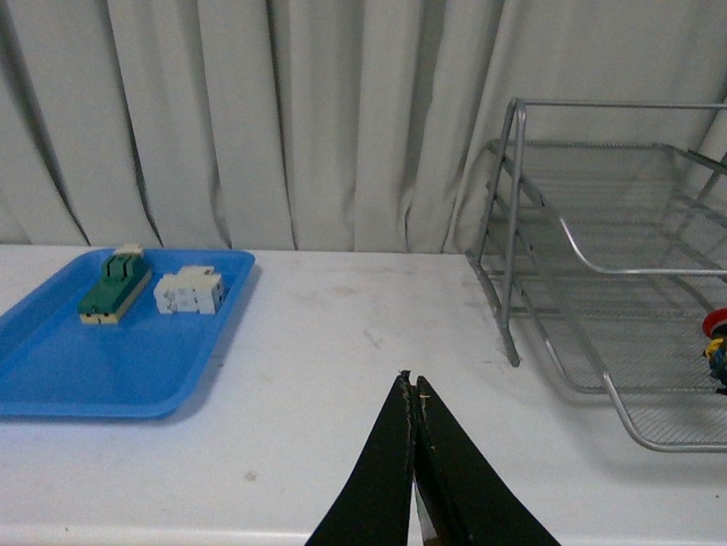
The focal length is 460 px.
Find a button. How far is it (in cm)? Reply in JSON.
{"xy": [717, 323], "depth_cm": 38.3}
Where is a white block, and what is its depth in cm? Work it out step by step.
Pixel: (189, 291)
Edge pixels: (155, 290), (224, 290)
Size in pixels = 224 - 155 = 69 px
Physical size ≈ 8.4 cm
Depth = focal length * physical size / size in pixels = 460 * 8.4 / 69 = 56.0 cm
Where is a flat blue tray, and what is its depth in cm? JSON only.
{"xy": [68, 364], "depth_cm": 49.9}
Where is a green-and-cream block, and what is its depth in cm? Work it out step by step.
Pixel: (114, 291)
Edge pixels: (100, 277), (134, 301)
Size in pixels = sqrt((134 - 100)^2 + (301 - 277)^2) = 42 px
Physical size ≈ 5.5 cm
Depth = focal length * physical size / size in pixels = 460 * 5.5 / 42 = 60.2 cm
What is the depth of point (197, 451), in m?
0.401
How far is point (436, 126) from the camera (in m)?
0.619
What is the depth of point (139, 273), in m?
0.623
